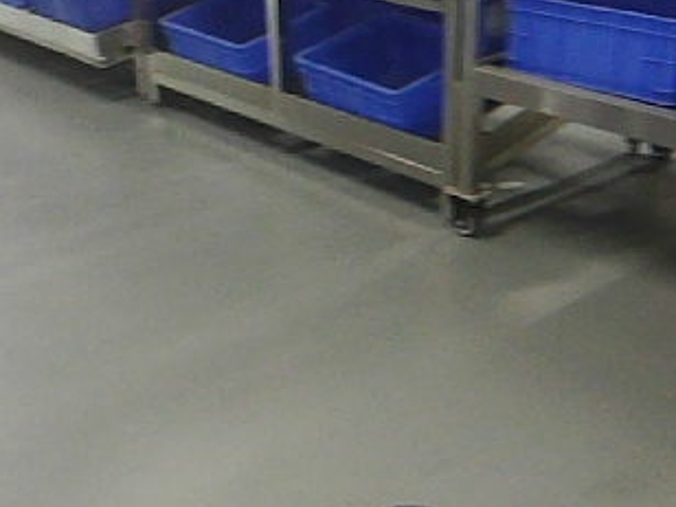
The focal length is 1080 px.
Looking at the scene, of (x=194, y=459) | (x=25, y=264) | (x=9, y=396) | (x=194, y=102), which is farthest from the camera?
(x=194, y=102)

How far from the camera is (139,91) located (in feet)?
11.808

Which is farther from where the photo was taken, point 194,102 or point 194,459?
point 194,102

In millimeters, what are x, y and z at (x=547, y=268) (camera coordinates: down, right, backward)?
(33, 448, -2313)

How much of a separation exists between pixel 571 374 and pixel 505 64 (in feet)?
2.596

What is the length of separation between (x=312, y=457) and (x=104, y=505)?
327 millimetres

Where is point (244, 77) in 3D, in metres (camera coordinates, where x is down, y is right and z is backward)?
(-0.487, -0.258, -3.073)

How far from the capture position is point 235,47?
3033 millimetres

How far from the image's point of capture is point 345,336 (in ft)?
6.770

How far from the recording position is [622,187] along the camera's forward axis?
106.61 inches

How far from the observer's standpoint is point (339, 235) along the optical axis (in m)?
2.505

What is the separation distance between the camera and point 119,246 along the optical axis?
247.7 cm

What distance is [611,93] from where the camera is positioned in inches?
85.13

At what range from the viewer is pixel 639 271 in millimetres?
2287

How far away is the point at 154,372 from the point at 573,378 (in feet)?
2.461

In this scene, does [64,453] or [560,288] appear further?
[560,288]

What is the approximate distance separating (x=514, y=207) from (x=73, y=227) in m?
1.042

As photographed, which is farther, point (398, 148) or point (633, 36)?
point (398, 148)

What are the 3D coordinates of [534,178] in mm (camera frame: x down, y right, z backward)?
(-189, 500, -2766)

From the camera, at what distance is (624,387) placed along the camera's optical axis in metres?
1.868

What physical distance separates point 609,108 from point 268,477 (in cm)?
98.1

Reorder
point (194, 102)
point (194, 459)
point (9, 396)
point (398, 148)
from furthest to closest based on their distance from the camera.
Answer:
point (194, 102) > point (398, 148) > point (9, 396) > point (194, 459)

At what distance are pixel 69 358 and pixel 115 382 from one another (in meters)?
0.132
